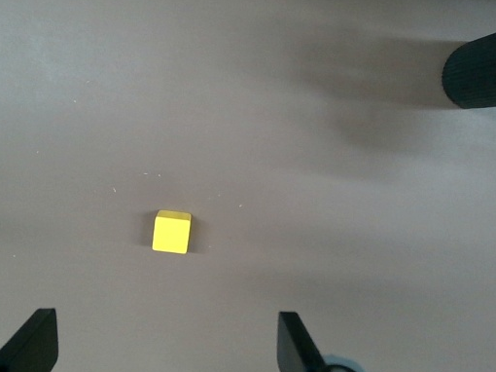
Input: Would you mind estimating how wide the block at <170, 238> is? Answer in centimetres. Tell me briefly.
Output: The physical width of the block at <170, 238> comes out to 5.0 cm.
